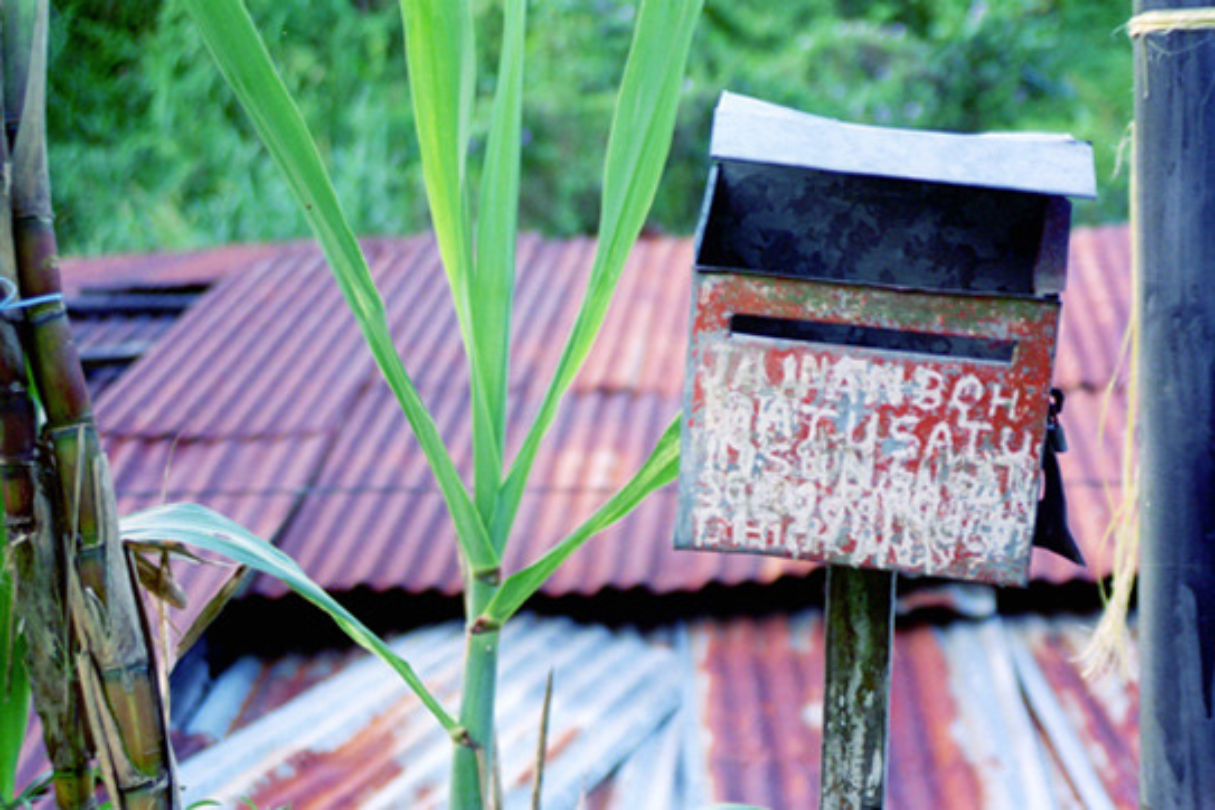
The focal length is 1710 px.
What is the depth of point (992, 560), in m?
1.165
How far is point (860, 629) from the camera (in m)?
1.263
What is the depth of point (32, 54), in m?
1.145
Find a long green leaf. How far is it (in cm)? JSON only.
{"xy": [274, 567], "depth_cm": 118.1}
